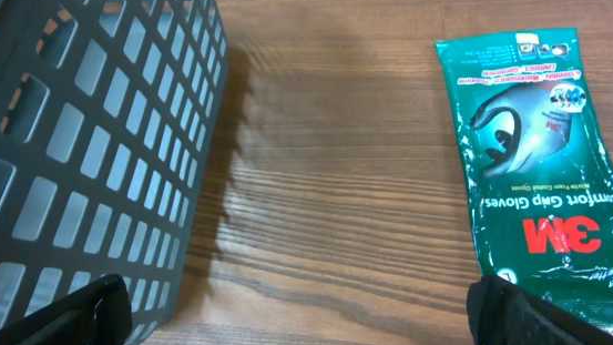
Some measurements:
How far from the camera would you say the spot at (502, 44) is?
0.375m
Of the green packet at (543, 165) and the spot at (122, 173), which sits deeper in the scene?
the green packet at (543, 165)
Which has the lower depth value, the spot at (128, 199) or the spot at (203, 280)?
the spot at (128, 199)
the camera and the spot at (529, 169) less than 0.5m apart? Reply YES or NO.
YES
How far would I have to move to get from the green packet at (543, 165) to the spot at (529, 169) in a straight line?
0.013m
distance from the spot at (502, 44) to the spot at (122, 173)?
0.380m
What is the direct line distance between the spot at (49, 105) and the spot at (203, 280)?
0.237m
What's the as-the-crow-flies distance from the spot at (128, 199) to the spot at (599, 178)?
0.383m
